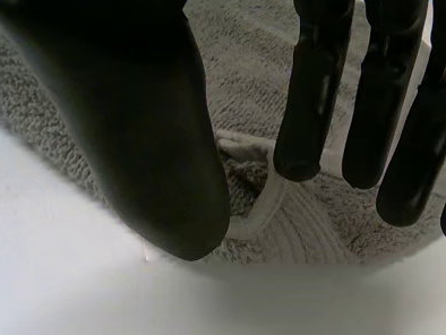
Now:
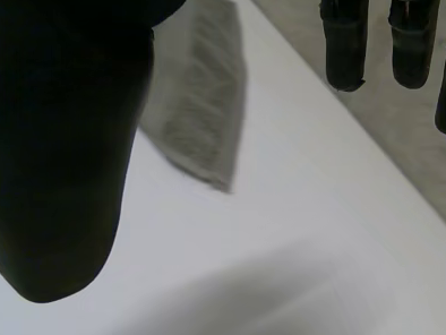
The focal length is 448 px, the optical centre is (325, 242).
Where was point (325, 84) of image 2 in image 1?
out of view
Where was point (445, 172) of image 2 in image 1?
out of view
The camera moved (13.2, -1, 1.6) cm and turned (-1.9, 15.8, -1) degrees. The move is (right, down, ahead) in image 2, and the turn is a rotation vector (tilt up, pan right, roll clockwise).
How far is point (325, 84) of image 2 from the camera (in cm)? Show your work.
In image 1: out of view, so can't triangulate
Depth by eye ≈ 65.9 cm
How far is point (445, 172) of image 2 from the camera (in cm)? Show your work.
In image 1: out of view, so can't triangulate
Depth by eye ≈ 59.8 cm
